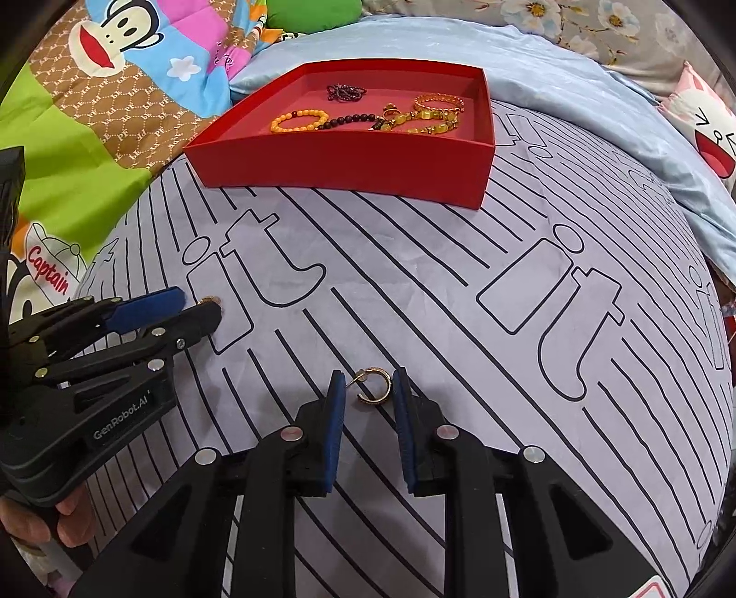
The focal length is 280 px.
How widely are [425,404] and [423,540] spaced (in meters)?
0.067

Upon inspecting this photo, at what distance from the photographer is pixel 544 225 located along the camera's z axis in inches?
6.45

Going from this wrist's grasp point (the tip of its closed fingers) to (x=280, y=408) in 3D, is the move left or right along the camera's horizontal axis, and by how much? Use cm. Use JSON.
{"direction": "left", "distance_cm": 4.4}

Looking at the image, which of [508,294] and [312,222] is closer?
[508,294]

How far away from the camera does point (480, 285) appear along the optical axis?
0.480ft

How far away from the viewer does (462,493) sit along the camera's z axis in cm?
5.4

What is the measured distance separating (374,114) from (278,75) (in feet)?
0.756

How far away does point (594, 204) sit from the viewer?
173mm

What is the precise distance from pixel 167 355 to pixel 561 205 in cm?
26.4

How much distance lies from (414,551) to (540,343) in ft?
0.386

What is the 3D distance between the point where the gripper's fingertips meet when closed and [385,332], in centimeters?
2.8

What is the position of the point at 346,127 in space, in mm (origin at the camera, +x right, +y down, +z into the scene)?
(-23, -183, 244)

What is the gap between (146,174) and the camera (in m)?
0.242

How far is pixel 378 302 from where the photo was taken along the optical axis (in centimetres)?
14.7

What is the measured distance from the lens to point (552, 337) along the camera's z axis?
12.8cm

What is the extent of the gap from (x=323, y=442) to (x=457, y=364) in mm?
77

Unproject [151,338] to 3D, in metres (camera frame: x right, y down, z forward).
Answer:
(-0.089, 0.012, 0.091)

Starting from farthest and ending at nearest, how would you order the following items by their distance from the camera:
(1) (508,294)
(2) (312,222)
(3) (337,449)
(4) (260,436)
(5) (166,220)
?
(5) (166,220) → (2) (312,222) → (1) (508,294) → (4) (260,436) → (3) (337,449)

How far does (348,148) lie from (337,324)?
0.352ft

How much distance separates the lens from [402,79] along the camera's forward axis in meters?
0.276

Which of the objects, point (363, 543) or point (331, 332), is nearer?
point (363, 543)

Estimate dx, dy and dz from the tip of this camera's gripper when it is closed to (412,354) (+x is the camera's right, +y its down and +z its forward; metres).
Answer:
(0.019, -0.015, 0.004)

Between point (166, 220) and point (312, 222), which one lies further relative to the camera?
point (166, 220)

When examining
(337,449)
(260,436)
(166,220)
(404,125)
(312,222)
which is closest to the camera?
(337,449)

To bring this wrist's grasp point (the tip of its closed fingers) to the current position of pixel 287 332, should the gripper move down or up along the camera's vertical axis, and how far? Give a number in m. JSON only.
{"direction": "up", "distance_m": 0.024}

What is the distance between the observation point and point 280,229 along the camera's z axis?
17.9cm

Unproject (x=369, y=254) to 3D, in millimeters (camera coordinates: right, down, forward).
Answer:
(0, -32, 162)
